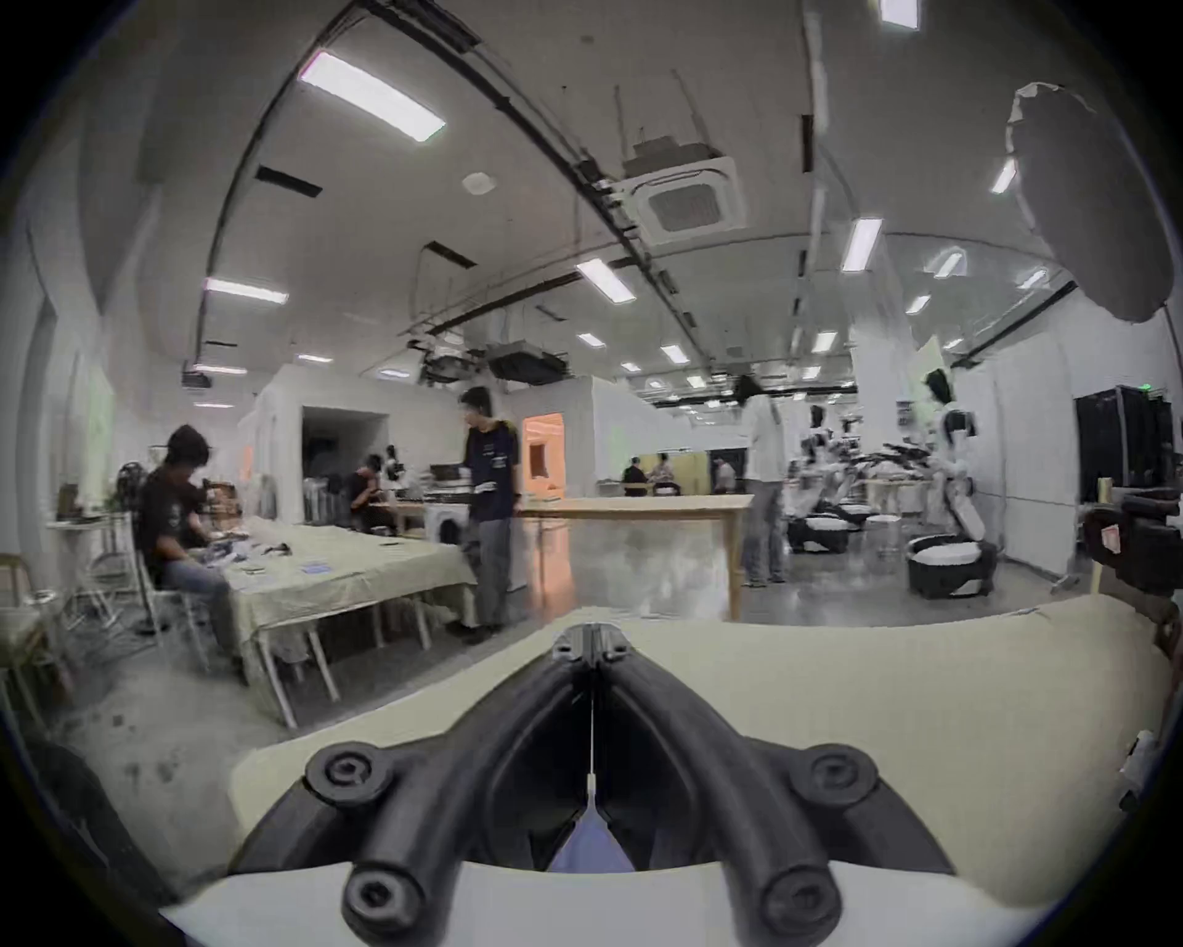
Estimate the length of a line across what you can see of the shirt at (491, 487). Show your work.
Actual span ≈ 57.8 cm
Edges: (491, 428), (491, 520)
Span in the image = 520 − 428 = 92 px
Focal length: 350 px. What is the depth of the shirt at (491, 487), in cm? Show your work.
Depth = focal length × actual span ÷ span in the image = 350 × 57.8 ÷ 92 = 219.9 cm
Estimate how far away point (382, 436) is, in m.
6.351
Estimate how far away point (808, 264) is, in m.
4.343
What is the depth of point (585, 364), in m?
9.411
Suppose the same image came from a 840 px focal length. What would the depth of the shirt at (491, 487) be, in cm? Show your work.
Depth = focal length × actual span ÷ span in the image = 840 × 57.8 ÷ 92 = 527.7 cm
